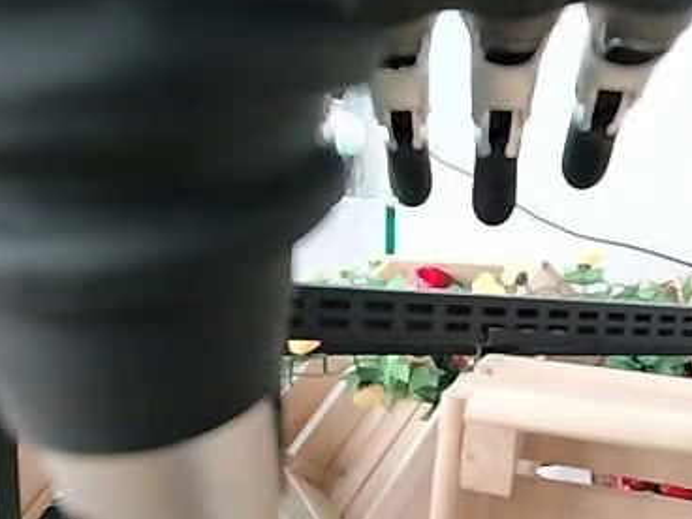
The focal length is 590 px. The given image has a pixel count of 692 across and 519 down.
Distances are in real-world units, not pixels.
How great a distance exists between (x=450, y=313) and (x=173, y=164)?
1.375 ft

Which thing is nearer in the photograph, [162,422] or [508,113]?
[162,422]

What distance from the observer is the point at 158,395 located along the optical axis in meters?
0.068

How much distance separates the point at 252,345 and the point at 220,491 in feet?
0.071

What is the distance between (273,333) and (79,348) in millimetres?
20

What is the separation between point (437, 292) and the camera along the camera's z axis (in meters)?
0.458

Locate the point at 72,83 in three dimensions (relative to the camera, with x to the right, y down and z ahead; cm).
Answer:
(-2.1, -1.3, 5.1)

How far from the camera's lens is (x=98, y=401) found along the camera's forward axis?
68 mm

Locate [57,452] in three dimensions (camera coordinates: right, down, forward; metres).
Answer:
(-0.034, 0.023, 0.073)

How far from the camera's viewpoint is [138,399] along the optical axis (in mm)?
68

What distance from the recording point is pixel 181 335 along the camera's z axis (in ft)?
0.213

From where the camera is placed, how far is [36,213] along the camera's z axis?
57 millimetres

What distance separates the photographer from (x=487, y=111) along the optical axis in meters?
0.163

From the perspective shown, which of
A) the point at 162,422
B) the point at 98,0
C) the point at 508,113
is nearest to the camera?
the point at 98,0

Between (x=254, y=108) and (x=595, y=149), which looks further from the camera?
(x=595, y=149)

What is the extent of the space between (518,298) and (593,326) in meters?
0.075

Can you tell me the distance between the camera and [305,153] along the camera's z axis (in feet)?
0.211

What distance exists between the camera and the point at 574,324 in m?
0.475

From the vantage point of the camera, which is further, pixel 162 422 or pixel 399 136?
pixel 399 136

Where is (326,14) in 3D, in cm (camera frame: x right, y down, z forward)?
(-0.1, -2.2, 5.8)

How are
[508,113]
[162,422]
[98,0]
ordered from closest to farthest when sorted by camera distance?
[98,0], [162,422], [508,113]

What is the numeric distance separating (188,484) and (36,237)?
0.115 feet

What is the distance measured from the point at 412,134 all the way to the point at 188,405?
0.409 ft
